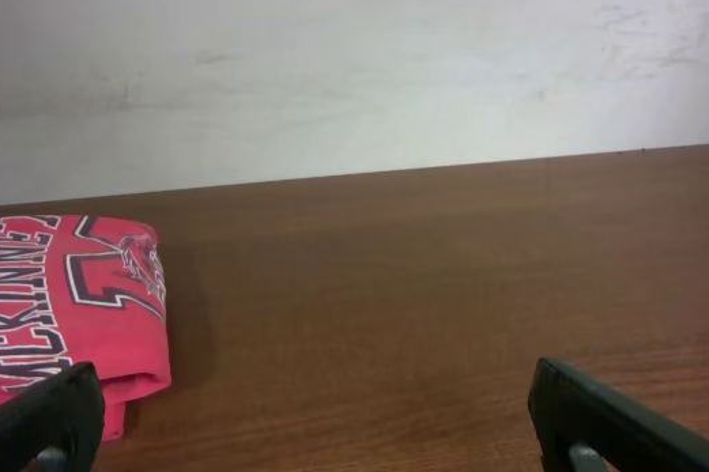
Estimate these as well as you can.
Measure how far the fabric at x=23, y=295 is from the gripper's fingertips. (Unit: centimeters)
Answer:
26.7 centimetres
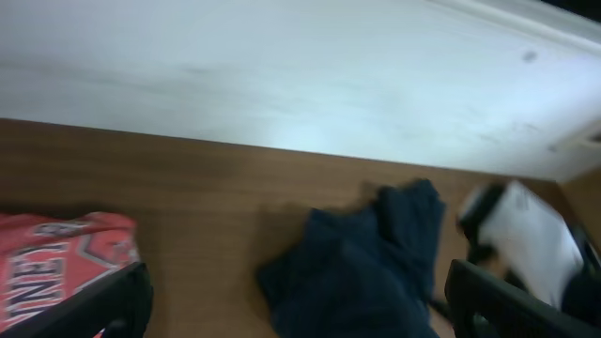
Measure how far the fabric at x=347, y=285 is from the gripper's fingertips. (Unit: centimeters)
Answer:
37.0 centimetres
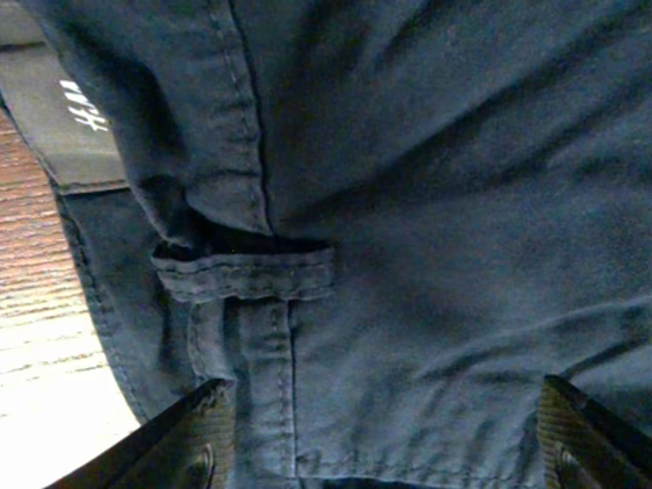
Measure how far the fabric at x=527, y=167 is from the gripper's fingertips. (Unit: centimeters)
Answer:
7.6 centimetres
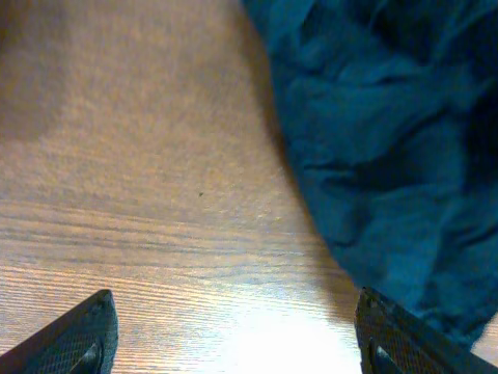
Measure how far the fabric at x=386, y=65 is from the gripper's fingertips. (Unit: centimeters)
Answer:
18.1 centimetres
